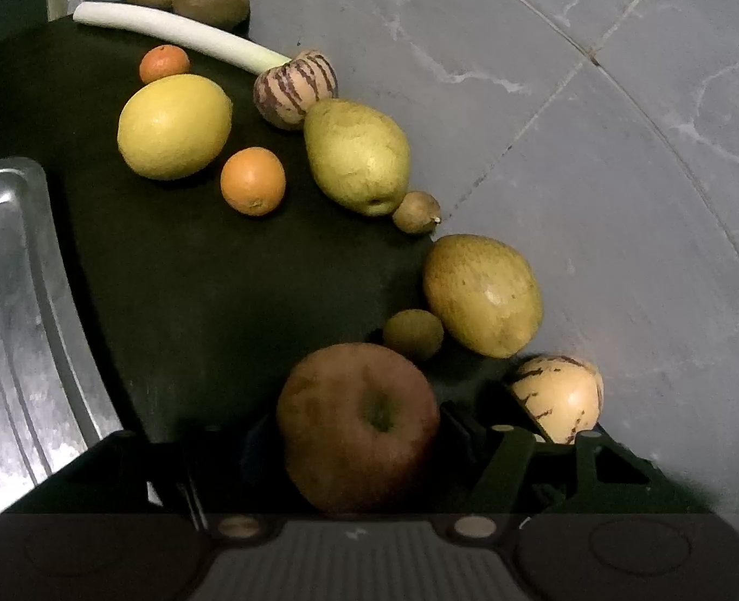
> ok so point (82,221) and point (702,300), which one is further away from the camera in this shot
Point (82,221).
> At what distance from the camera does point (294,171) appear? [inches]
~9.2 in.
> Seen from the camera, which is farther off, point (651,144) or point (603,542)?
Point (651,144).
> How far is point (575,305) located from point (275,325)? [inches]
~6.1 in.
